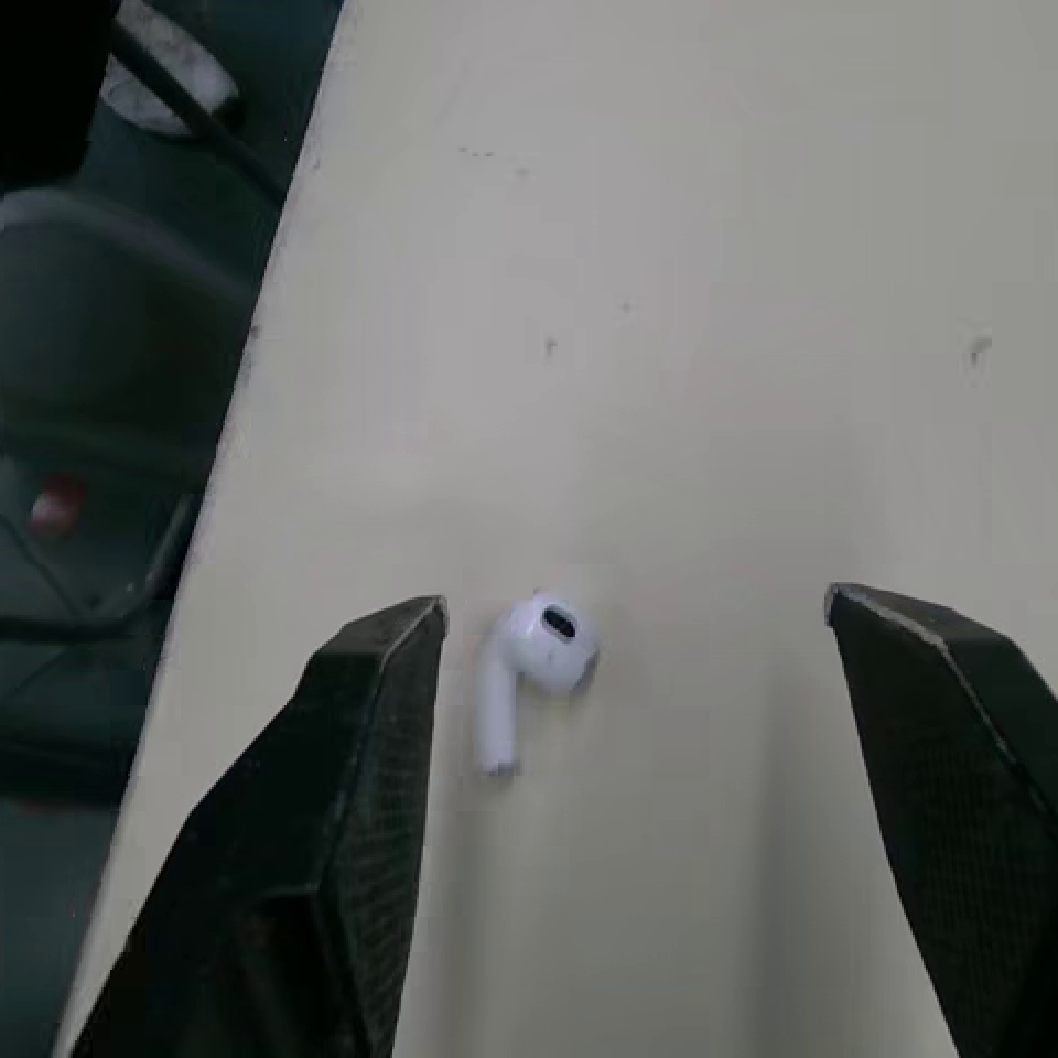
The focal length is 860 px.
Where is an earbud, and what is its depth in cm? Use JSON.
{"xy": [536, 653], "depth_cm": 14.7}
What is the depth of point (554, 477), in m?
0.161
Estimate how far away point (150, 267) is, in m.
0.321
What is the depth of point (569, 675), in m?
0.147
